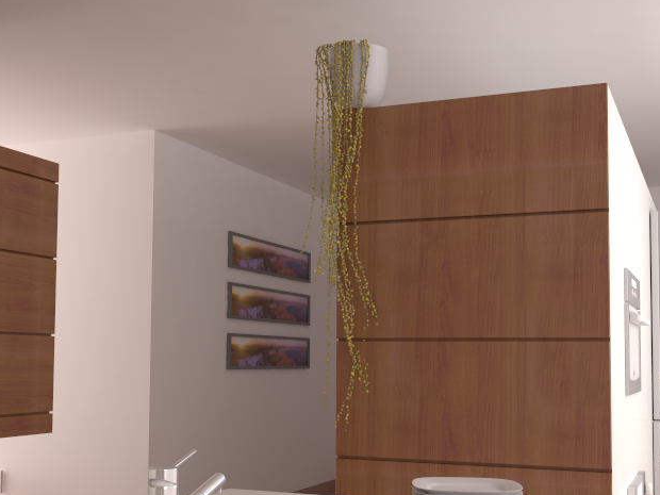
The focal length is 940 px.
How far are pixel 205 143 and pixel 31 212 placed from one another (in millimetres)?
2106

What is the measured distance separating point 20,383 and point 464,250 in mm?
1997

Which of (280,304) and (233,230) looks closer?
(233,230)

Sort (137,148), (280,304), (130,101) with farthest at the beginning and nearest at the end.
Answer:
1. (280,304)
2. (137,148)
3. (130,101)

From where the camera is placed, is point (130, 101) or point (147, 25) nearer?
point (147, 25)

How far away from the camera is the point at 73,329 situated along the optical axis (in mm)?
5732

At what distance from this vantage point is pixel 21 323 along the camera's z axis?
3938mm

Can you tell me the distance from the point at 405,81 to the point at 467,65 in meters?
0.37

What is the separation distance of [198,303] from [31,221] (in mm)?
2129

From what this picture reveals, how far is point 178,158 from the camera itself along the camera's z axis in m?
5.91

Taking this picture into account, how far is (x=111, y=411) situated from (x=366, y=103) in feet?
10.0

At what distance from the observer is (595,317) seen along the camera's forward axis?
9.62ft

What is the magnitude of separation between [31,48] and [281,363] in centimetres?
359

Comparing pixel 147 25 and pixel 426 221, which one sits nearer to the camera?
pixel 426 221

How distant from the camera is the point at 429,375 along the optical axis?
10.2ft

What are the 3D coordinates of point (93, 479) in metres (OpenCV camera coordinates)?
(-1.42, 1.39, 5.56)

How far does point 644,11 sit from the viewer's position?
3.78m

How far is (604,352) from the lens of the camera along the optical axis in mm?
2909

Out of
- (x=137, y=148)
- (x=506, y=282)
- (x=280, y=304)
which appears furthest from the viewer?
(x=280, y=304)

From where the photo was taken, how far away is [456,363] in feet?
10.1

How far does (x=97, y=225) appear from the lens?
575cm

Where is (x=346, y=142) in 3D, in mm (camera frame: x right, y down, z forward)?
(56, -361, 3273)

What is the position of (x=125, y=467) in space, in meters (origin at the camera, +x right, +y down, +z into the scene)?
(-1.21, 1.30, 5.49)
